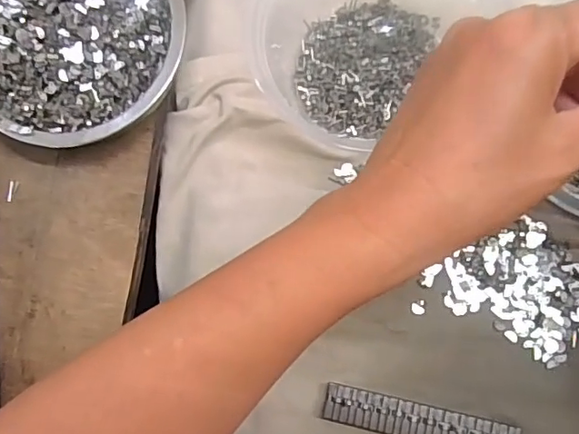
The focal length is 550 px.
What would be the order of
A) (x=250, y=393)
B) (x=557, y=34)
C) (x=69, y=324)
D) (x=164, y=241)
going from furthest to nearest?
(x=164, y=241) → (x=69, y=324) → (x=250, y=393) → (x=557, y=34)

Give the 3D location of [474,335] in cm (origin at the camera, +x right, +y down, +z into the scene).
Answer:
(9.9, 6.4, 29.7)

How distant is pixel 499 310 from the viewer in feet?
0.98

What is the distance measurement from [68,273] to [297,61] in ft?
0.60

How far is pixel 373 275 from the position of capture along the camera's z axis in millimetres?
189

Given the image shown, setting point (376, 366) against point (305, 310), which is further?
point (376, 366)

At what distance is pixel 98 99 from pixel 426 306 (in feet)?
0.69

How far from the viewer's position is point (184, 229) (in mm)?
337

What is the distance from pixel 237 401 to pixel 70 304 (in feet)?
0.45

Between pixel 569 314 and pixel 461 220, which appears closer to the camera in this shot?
pixel 461 220

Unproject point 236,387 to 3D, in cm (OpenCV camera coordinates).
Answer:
(-1.9, 6.1, 19.2)

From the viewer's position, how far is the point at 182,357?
0.627 ft

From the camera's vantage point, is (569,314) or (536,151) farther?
(569,314)

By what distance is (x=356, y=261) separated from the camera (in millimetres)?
187

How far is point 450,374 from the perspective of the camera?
11.58 inches

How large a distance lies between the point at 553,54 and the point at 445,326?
6.44 inches

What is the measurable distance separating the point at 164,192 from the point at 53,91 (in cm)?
8.5

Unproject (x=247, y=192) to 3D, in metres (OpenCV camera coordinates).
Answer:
(-0.025, -0.014, 0.327)

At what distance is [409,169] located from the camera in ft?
0.63

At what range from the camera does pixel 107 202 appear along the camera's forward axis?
0.30 metres

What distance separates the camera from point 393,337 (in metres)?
0.30

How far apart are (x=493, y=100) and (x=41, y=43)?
0.24 metres

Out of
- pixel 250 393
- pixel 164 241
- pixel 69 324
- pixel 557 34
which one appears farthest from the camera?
pixel 164 241
